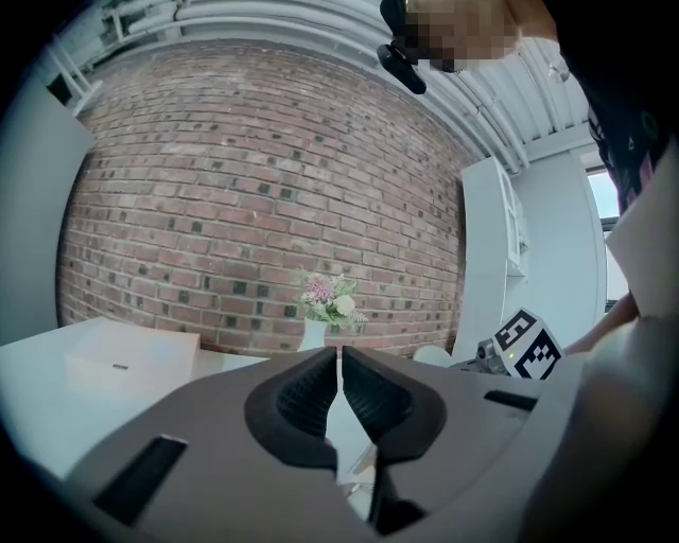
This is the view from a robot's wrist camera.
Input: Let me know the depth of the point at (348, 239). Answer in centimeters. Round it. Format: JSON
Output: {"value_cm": 63}
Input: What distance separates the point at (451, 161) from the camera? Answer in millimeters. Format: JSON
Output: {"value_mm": 966}
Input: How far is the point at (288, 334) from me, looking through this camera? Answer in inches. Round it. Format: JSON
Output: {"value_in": 22}
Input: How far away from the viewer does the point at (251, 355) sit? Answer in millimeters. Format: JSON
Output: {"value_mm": 497}
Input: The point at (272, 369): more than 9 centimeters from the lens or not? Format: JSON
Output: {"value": false}
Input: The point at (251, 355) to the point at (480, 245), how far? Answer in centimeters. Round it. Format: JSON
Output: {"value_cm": 128}
